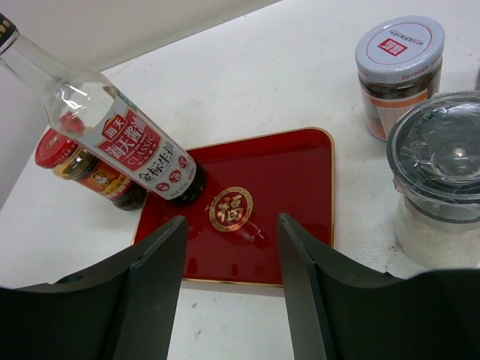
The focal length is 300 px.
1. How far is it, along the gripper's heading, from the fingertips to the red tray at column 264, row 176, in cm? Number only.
14.1
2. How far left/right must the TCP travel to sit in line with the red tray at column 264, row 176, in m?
right: 0.032
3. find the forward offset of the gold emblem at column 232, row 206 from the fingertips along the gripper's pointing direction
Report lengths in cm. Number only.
11.5
